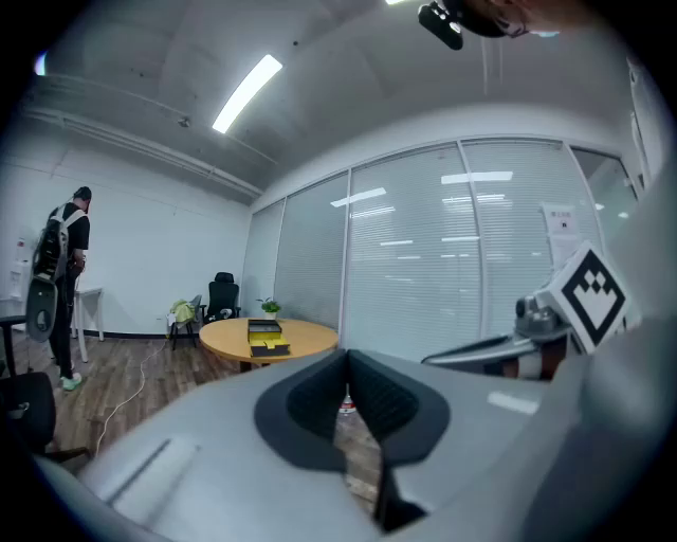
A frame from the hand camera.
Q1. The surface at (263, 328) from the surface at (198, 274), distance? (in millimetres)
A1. 2300 millimetres

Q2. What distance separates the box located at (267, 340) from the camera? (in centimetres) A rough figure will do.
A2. 87 centimetres

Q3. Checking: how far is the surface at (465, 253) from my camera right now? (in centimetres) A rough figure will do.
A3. 95 centimetres

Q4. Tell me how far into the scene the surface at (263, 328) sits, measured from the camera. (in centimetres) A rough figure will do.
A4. 92 centimetres

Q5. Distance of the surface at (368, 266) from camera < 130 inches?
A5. yes

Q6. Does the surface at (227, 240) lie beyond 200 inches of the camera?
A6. no

